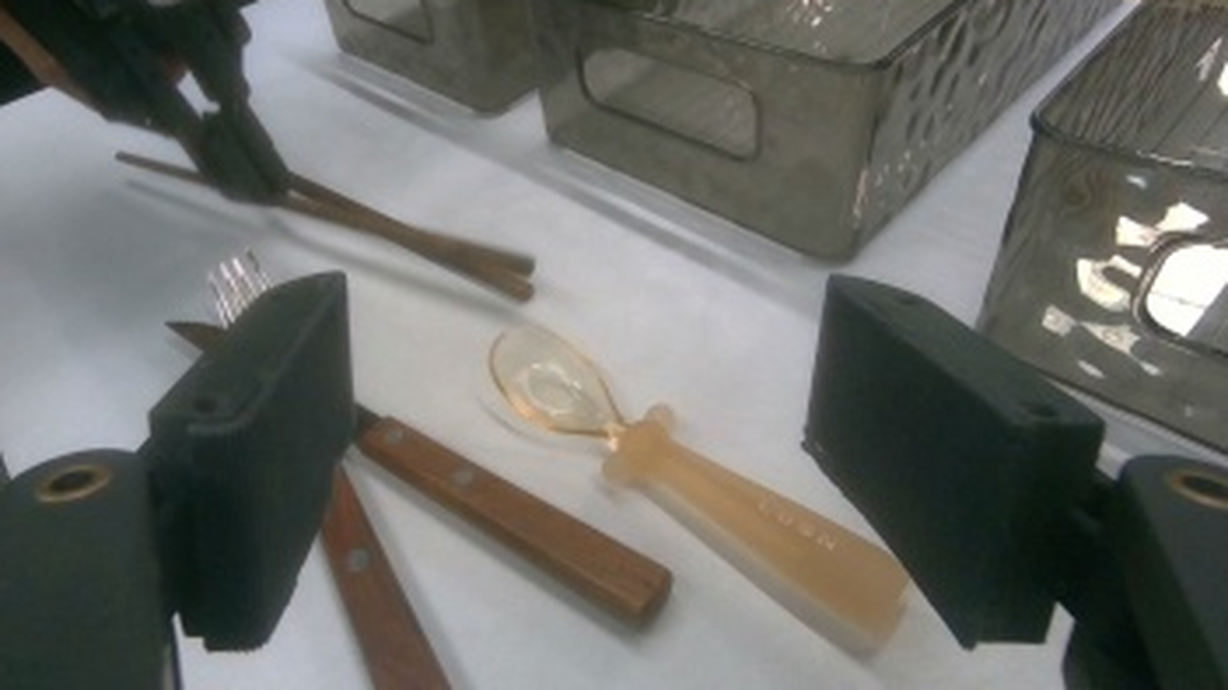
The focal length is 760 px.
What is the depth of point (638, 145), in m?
0.306
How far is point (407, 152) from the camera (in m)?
0.366
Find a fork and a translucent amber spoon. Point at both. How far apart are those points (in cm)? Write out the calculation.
Fork: at (404, 653), depth: about 17.6 cm
Translucent amber spoon: at (820, 569), depth: about 17.6 cm
Gap across the image: about 9.9 cm
Depth gap = 17.6 - 17.6 = 0.0 cm
Straight-line distance = sqrt(gap across the image^2 + depth gap^2) = sqrt(9.9^2 + 0.0^2) = 9.9 cm
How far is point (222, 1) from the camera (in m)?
0.283
